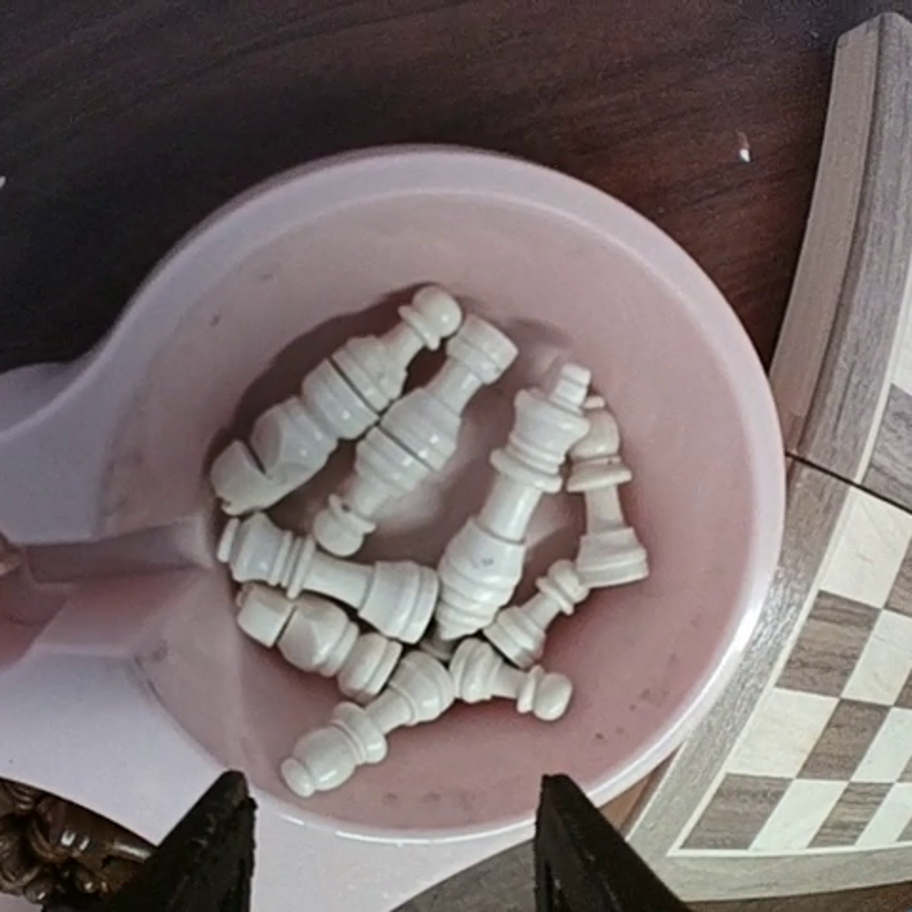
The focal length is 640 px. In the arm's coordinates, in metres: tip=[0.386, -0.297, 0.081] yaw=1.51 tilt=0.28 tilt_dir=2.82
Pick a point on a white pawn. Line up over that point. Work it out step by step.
White pawn: at (348, 741)
Where the gripper would land: (383, 686)
Gap right in the image: about -0.009 m
Gap up in the image: about -0.008 m
Image right, in the arm's axes = (cos(yaw), sin(yaw)) = (cos(1.51), sin(1.51)) = (0.061, 0.998)
Image up, in the arm's axes = (-sin(yaw), cos(yaw)) = (-0.998, 0.061)
Move = gap right * image right + gap up * image up = -0.009 * (0.061, 0.998) + (-0.008) * (-0.998, 0.061) = (0.007, -0.009) m
Goal = tip + move = (0.386, -0.297) + (0.007, -0.009) = (0.393, -0.306) m
Distance to move = sqrt(0.007^2 + (-0.009)^2) = 0.011 m
Already lined up (within 0.02 m)? 0.011 < 0.02, so yes
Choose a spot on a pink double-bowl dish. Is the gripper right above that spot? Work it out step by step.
Pink double-bowl dish: at (113, 692)
Where the gripper would land: (383, 686)
Gap right in the image: about -0.053 m
Gap up in the image: about 0.009 m
Image right, in the arm's axes = (cos(yaw), sin(yaw)) = (cos(1.51), sin(1.51)) = (0.061, 0.998)
Image up, in the arm's axes = (-sin(yaw), cos(yaw)) = (-0.998, 0.061)
Move = gap right * image right + gap up * image up = -0.053 * (0.061, 0.998) + 0.009 * (-0.998, 0.061) = (-0.012, -0.052) m
Goal = tip + move = (0.386, -0.297) + (-0.012, -0.052) = (0.374, -0.349) m
Distance to move = sqrt((-0.012)^2 + (-0.052)^2) = 0.053 m
Lined up (within 0.02 m)? 0.053 >= 0.02, so no
